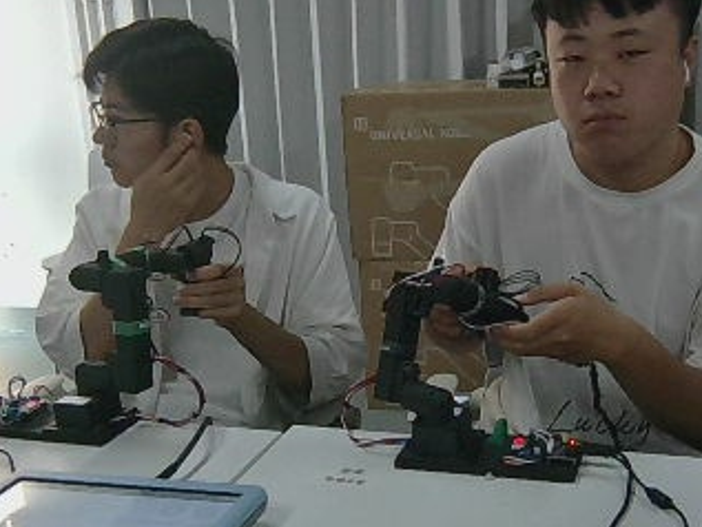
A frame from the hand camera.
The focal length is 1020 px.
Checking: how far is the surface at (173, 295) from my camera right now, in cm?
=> roughly 142.8 centimetres
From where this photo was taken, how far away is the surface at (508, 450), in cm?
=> roughly 109.6 centimetres
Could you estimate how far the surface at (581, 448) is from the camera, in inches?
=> roughly 43.0 inches
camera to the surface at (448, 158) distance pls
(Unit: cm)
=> roughly 284.4 centimetres
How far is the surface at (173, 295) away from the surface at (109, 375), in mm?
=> roughly 211 millimetres
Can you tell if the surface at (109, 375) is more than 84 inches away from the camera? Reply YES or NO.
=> NO
